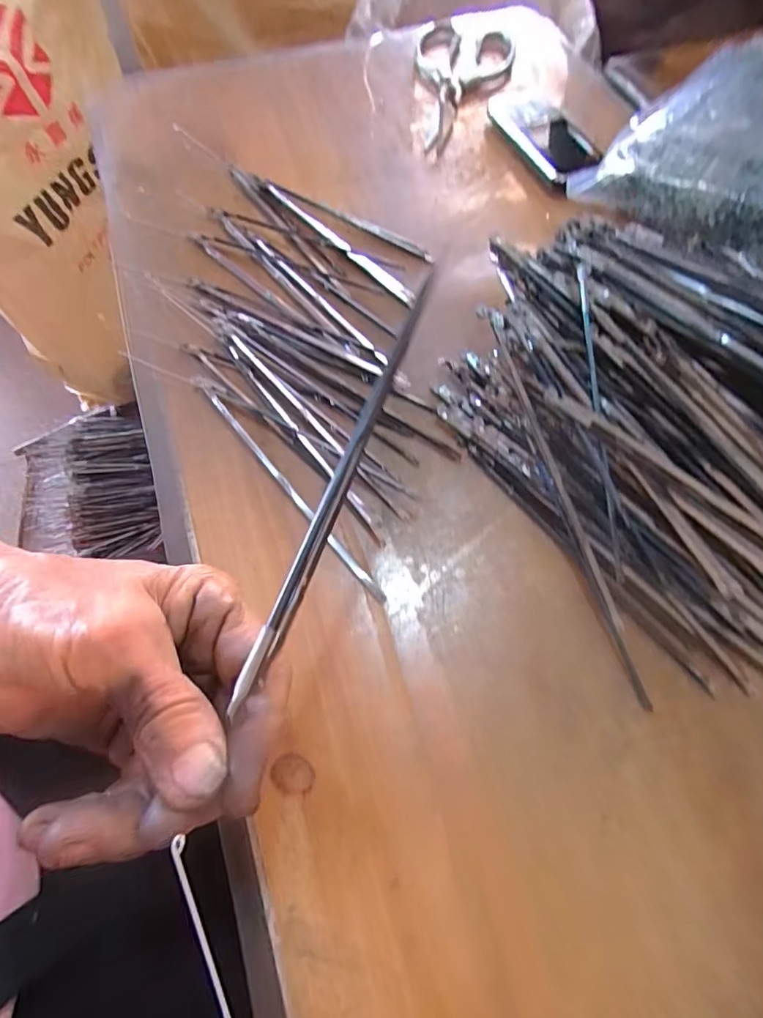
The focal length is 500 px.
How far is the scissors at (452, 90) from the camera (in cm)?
47.8
